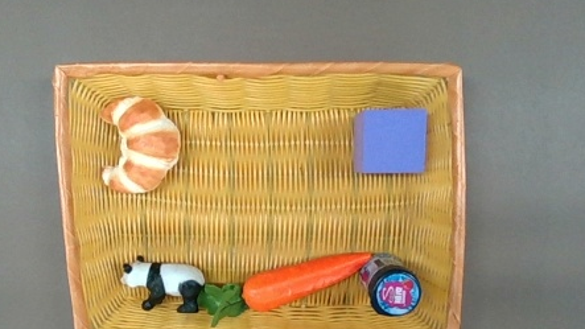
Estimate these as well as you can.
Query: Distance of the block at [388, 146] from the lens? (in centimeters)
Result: 49.2 cm.
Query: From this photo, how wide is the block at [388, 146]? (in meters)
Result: 0.068 m.
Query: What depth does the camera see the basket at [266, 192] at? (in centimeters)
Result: 56.2 cm.
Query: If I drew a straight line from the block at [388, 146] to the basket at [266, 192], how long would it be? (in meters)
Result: 0.142 m.
